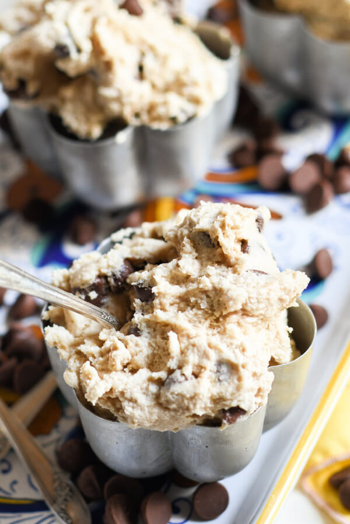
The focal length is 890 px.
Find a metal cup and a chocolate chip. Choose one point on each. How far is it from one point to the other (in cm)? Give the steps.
Metal cup: pixel (293, 368), depth ~ 28.8 cm
Chocolate chip: pixel (124, 488), depth ~ 30.0 cm
Gap across the image ~ 6.9 cm
Depth gap = 30.0 - 28.8 = 1.2 cm
Distance = sqrt(gap across the image**2 + depth gap**2) = sqrt(6.9**2 + 1.2**2) = 7.0 cm
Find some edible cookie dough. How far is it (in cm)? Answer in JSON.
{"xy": [180, 319], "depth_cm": 27.5}
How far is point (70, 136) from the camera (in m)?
0.372
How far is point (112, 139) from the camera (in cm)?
36.5
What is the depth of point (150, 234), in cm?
30.8
